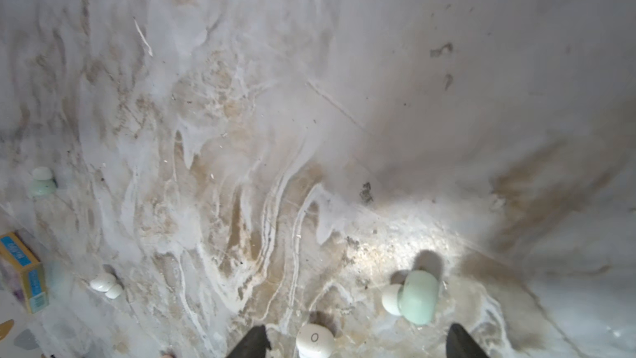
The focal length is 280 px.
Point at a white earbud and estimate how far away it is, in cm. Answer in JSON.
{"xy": [313, 341], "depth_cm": 14.5}
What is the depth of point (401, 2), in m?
0.093
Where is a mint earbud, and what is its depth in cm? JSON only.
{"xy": [417, 296], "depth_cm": 11.2}
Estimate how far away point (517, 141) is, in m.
0.090
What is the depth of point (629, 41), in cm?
7.3
